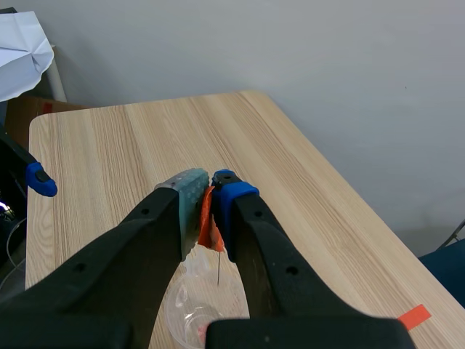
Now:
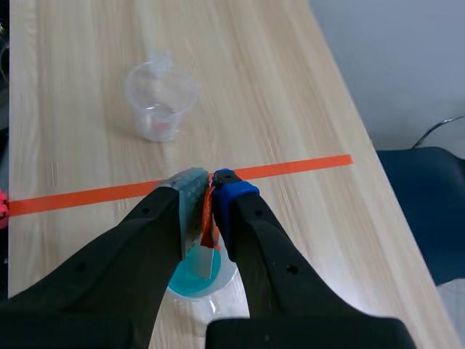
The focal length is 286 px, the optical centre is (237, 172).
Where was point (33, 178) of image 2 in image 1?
out of view
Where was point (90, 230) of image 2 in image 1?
out of view
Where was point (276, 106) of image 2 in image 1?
[321, 266]
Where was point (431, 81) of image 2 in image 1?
[440, 175]
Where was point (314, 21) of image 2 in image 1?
[322, 159]
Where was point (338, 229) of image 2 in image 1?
out of view
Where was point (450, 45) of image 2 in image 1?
[447, 143]
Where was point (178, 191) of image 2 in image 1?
on the gripper
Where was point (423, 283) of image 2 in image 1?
out of view
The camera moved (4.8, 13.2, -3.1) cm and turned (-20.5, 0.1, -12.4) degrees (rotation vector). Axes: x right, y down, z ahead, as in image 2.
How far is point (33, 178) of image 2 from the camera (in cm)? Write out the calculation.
Same point in image 1: out of view, so can't triangulate
Estimated depth: about 37.7 cm
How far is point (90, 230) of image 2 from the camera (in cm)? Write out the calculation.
Same point in image 1: out of view, so can't triangulate
Estimated depth: about 37.1 cm
